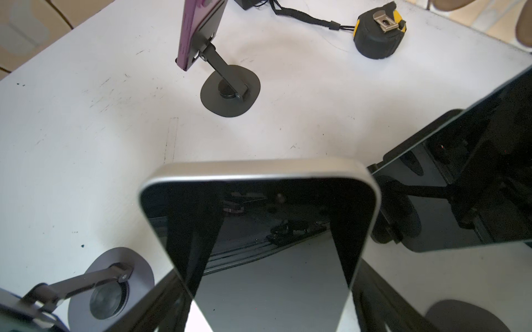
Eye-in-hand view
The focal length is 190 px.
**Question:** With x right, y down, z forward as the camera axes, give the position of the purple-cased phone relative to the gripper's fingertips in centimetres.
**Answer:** -6.5, -14.9, 5.3

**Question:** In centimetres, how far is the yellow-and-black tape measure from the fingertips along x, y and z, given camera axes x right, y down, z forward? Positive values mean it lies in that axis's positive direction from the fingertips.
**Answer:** 14.1, -21.3, 15.6

